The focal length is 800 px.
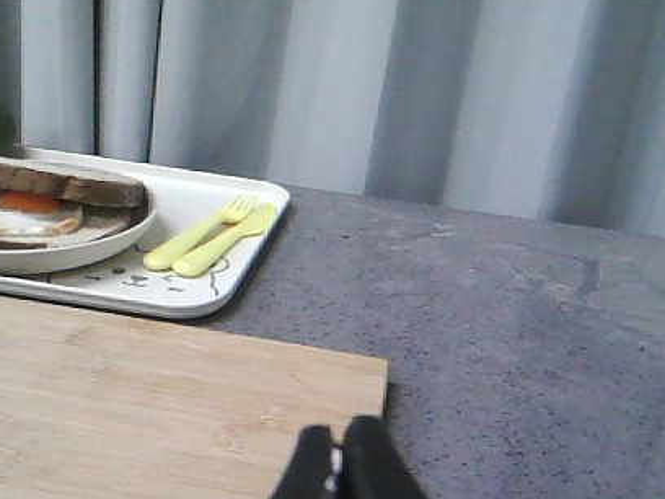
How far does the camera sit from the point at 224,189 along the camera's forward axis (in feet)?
2.406

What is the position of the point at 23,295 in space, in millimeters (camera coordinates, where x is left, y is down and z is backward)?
(199, 30, -518)

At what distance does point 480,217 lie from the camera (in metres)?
0.754

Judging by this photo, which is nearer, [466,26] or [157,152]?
[466,26]

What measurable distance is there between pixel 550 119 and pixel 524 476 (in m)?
0.444

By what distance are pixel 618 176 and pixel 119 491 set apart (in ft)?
2.010

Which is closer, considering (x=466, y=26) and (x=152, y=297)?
(x=152, y=297)

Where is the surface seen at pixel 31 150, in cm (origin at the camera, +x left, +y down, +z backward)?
(27.9, -9.1, -75.1)

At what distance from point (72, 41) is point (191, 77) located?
0.116 metres

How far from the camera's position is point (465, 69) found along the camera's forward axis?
770mm

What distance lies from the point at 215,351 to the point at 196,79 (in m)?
0.410

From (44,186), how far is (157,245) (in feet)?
0.298

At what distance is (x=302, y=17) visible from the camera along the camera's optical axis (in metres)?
0.782

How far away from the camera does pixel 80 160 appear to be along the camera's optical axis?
75.0cm

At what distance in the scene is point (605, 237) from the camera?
0.741 m

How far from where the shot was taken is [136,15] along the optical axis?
0.755m

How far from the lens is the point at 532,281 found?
625 millimetres

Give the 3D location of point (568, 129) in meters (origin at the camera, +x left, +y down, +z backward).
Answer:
(-0.221, -0.112, -0.756)

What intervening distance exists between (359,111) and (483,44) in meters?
0.131

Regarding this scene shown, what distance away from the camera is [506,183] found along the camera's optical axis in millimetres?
792

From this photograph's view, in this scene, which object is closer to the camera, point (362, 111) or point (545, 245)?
point (545, 245)

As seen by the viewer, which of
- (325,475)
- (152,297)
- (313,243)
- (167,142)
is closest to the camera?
(325,475)

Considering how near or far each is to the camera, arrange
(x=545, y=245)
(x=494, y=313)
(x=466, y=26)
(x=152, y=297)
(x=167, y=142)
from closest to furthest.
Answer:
(x=152, y=297) < (x=494, y=313) < (x=545, y=245) < (x=466, y=26) < (x=167, y=142)
